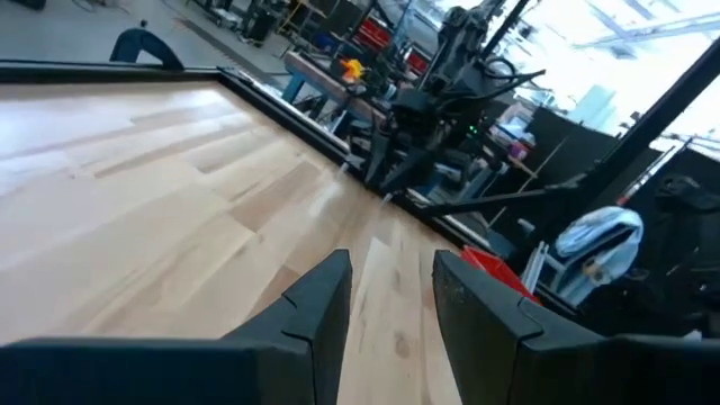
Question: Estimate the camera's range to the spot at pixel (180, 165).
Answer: approx. 41.2 centimeters

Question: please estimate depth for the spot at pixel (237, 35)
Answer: approx. 464.2 centimeters

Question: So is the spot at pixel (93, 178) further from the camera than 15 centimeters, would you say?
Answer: yes

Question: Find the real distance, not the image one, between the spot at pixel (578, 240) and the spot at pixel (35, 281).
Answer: approx. 240.7 centimeters

